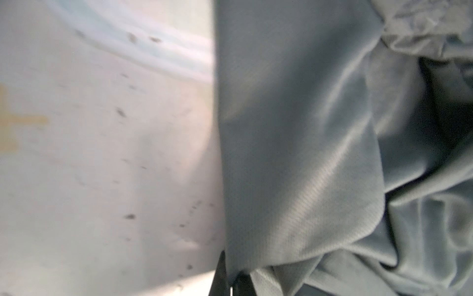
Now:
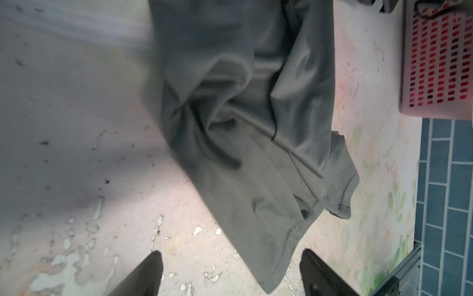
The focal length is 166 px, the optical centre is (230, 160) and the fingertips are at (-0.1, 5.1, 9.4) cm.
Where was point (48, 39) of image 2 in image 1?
[158, 79]
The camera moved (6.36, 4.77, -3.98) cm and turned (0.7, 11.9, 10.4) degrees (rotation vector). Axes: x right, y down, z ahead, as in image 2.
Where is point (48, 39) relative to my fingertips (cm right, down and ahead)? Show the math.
In image 1: (158, 79)
Lens distortion: small
With the camera's turn undone = (158, 79) rotated by (-0.7, -11.9, -10.4) degrees = (97, 90)
Shift in y = 90 - 39 = 51 px
Pixels from centre = 90 - 160 = -70 px
Depth = (focal length · move down - pixels from centre · move ahead) / shift = (166 · 4.77 - (-70) · (-3.98)) / 51 = (791.82 - 278.6) / 51 = 513.22 / 51 = 10.1 cm
Right of the camera ≈ -11.0 cm
Down from the camera ≈ -6.9 cm
Offset = (right, down, depth) - fingertips = (-11.0, -6.9, 10.1) - (-0.1, 5.1, 9.4) = (-10.9, -12.0, 0.7) cm
If I closed now, would that point be between the fingertips? no
